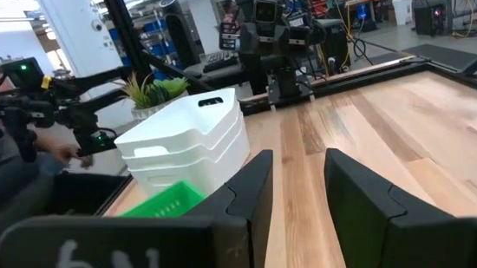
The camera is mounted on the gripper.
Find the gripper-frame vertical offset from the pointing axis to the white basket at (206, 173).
down 0.185 m
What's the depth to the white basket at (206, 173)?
approximately 0.432 m
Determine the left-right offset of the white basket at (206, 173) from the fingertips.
left 0.112 m
